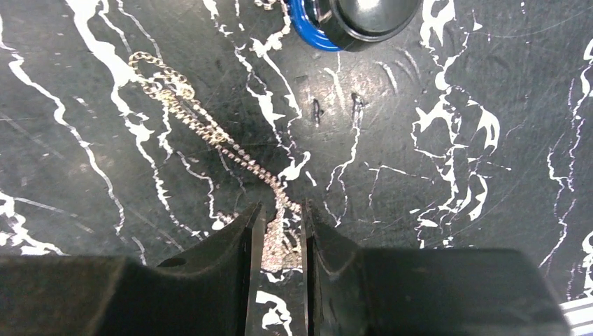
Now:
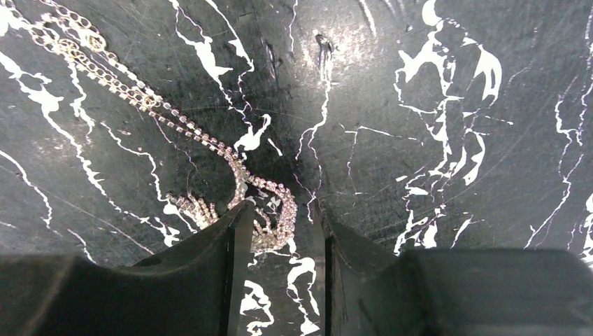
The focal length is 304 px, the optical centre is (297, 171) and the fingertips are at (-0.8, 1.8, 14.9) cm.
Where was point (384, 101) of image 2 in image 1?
[402, 146]
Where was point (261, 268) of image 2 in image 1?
[286, 284]
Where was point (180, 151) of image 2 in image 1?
[234, 177]
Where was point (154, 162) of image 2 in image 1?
[212, 185]
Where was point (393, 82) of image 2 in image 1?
[410, 131]
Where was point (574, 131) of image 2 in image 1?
[565, 178]
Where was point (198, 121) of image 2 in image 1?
[252, 154]
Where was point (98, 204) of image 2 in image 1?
[161, 217]
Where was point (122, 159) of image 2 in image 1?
[188, 181]
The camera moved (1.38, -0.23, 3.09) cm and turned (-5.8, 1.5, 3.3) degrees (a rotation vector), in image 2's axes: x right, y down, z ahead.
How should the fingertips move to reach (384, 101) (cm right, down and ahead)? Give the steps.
Match in image 1: (402, 146)
Lens distortion: small
Corrected for the turn = (402, 146) rotated by (5.8, -1.5, -3.3) degrees = (392, 109)
Shift in x = 392 - 384 = 8 px, too small to triangulate
Depth by eye: about 14.2 cm
Right of the camera = (x - centre x) * depth / focal length = (384 - 297) * 14.2 / 304 = 4.1 cm
Down from the camera = (y - centre y) * depth / focal length = (101 - 171) * 14.2 / 304 = -3.3 cm
Offset = (right, down, depth) - fingertips = (4.1, -3.3, 14.2) - (-0.8, 1.8, 14.9) = (4.9, -5.1, -0.7) cm
Between the fingers? no
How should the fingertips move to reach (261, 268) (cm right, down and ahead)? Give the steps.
Match in image 1: (286, 284)
Lens distortion: small
Corrected for the turn = (286, 284) rotated by (5.8, -1.5, -3.3) degrees = (284, 251)
Shift in x = 284 - 261 = 23 px
Pixels from centre = 284 - 297 = -13 px
Depth = (focal length * move right - pixels from centre * move ahead) / shift = (304 * 1.38 - (-13) * 3.09) / 23 = (419.52 - (-40.17)) / 23 = 459.69 / 23 = 20.0 cm
Right of the camera = (x - centre x) * depth / focal length = (261 - 297) * 20.0 / 304 = -2.4 cm
Down from the camera = (y - centre y) * depth / focal length = (268 - 171) * 20.0 / 304 = 6.4 cm
Offset = (right, down, depth) - fingertips = (-2.4, 6.4, 20.0) - (-0.8, 1.8, 14.9) = (-1.6, 4.6, 5.1) cm
Between the fingers? no
